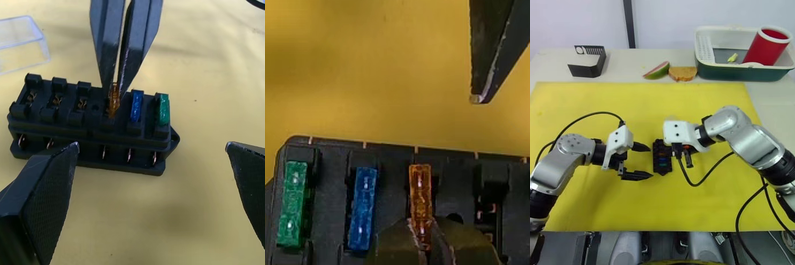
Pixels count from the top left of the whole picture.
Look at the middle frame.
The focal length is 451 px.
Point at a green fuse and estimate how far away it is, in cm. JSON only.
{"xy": [290, 213], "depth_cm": 11.3}
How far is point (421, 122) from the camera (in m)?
0.147
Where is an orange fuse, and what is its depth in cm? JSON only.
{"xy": [418, 182], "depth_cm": 11.0}
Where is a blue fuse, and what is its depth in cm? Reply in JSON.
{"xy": [360, 209], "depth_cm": 11.6}
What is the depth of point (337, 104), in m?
0.144
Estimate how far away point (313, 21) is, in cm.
14.8
